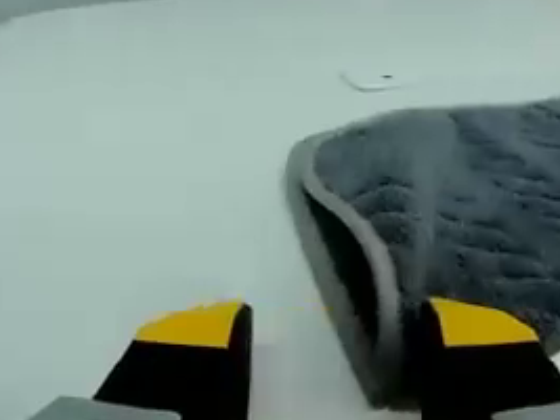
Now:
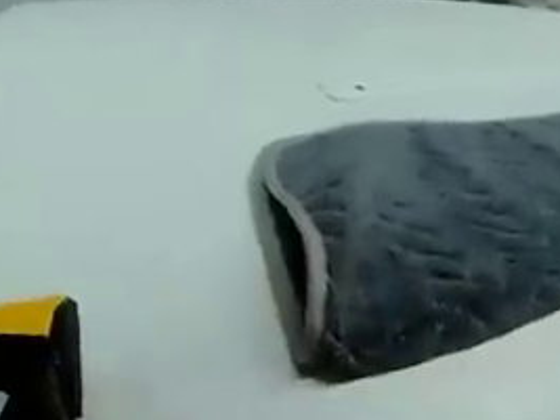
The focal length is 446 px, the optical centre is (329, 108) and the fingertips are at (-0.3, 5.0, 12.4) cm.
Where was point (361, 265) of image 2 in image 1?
[431, 272]
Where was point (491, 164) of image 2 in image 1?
[542, 149]
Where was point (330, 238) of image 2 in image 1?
[394, 245]
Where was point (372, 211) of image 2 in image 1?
[433, 210]
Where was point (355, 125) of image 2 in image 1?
[391, 115]
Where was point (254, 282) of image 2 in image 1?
[305, 299]
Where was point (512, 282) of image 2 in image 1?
out of view
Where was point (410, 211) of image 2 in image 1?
[472, 206]
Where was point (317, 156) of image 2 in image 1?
[359, 152]
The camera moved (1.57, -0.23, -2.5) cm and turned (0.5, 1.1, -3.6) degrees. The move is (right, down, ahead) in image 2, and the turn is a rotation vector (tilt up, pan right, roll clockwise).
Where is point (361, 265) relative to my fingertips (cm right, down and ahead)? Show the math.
Match in image 1: (431, 272)
Lens distortion: large, but it mostly cancels out here
Without the rotation = (431, 272) rotated by (-0.5, -1.1, 3.6) degrees = (412, 282)
Disparity in x = 412 − 361 = 51 px
Pixels from centre = 412 − 329 = 83 px
Depth = (focal length × move right − pixels from centre × move ahead) ÷ disparity = (446 × 1.57 − 83 × (-2.5)) ÷ 51 = (700.22 − (-207.5)) ÷ 51 = 907.72 ÷ 51 = 17.8 cm
Right of the camera ≈ 1.3 cm
Down from the camera ≈ 6.6 cm
From the fingertips = (right, down, depth) − fingertips = (1.3, 6.6, 17.8) − (-0.3, 5.0, 12.4) = (1.6, 1.6, 5.4) cm
Between the fingers? no
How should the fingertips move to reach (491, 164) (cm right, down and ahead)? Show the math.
Match in image 1: (542, 149)
Lens distortion: too large to triangulate
Depth by eye ≈ 26.8 cm
Right of the camera ≈ 10.3 cm
Down from the camera ≈ 3.6 cm
From the fingertips = (right, down, depth) − fingertips = (10.3, 3.6, 26.8) − (-0.3, 5.0, 12.4) = (10.6, -1.4, 14.4) cm
Between the fingers? no
